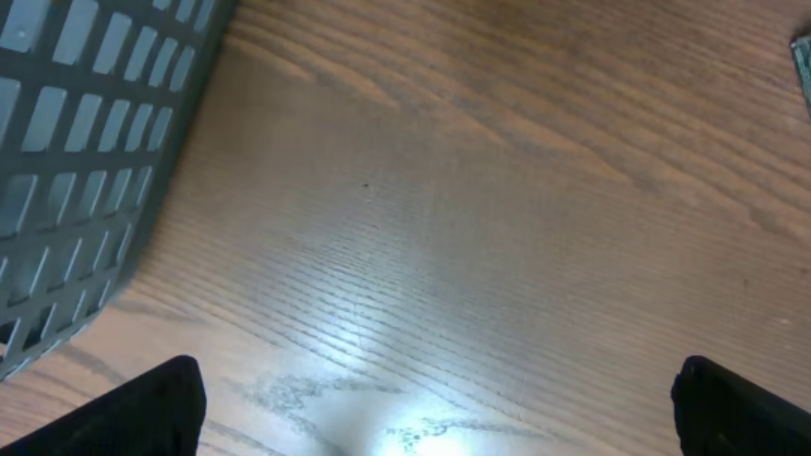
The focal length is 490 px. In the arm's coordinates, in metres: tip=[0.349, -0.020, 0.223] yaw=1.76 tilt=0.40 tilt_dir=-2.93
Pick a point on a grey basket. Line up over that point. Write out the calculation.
Grey basket: pixel (89, 20)
Spot straight below the gripper: (436, 244)
Gap right in the picture ≈ -0.131 m
Gap up in the picture ≈ 0.101 m
Picture right, in the arm's axes = (cos(yaw), sin(yaw)) = (cos(1.76), sin(1.76)) = (-0.188, 0.982)
Picture up, in the arm's axes = (-sin(yaw), cos(yaw)) = (-0.982, -0.188)
Move = gap right * picture right + gap up * picture up = -0.131 * (-0.188, 0.982) + 0.101 * (-0.982, -0.188) = (-0.075, -0.148) m
New position = tip + move = (0.349, -0.020) + (-0.075, -0.148) = (0.274, -0.168) m
Distance to move = sqrt((-0.075)^2 + (-0.148)^2) = 0.166 m
Lined up before moving (within 0.02 m)? 0.166 >= 0.02, so no
